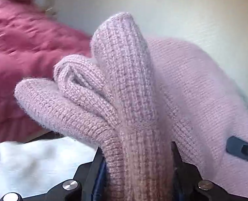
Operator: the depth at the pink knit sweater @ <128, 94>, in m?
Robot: About 0.100 m
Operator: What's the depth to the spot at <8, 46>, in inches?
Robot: About 29.9 in
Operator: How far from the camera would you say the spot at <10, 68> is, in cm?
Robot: About 63.3 cm
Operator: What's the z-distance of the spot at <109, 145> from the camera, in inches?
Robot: About 3.9 in
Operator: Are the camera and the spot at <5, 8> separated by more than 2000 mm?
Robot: No
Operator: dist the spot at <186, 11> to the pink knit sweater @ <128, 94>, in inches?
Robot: About 109.5 in
